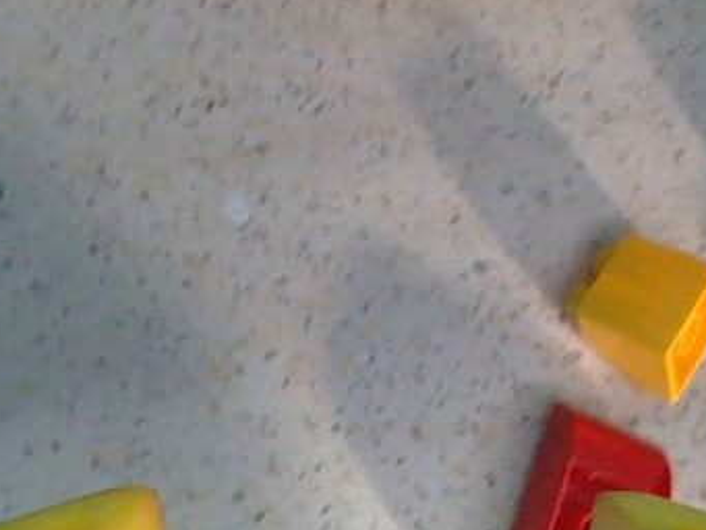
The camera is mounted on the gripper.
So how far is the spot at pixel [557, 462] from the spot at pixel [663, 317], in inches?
1.9 inches
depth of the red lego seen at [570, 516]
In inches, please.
8.3 inches
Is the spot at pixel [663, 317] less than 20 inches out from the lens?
yes
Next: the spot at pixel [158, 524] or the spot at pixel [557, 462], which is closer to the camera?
the spot at pixel [158, 524]
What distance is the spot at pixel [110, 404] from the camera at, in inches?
8.3 inches
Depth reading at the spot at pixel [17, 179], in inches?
8.5 inches
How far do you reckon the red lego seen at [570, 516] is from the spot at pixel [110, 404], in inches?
4.8 inches
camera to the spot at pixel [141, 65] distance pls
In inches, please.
9.0 inches
